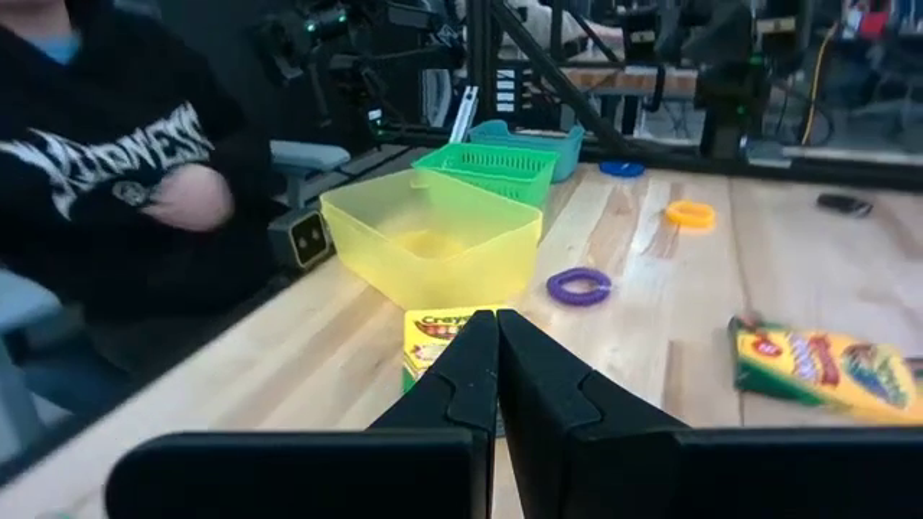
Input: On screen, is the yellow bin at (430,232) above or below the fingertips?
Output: above
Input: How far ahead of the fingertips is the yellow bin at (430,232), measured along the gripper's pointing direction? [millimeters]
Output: 391 millimeters
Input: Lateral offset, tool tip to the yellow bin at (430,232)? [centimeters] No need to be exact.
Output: left 4 centimeters
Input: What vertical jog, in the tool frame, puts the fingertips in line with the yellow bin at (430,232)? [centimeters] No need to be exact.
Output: down 10 centimeters
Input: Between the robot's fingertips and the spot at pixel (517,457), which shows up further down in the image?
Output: the spot at pixel (517,457)
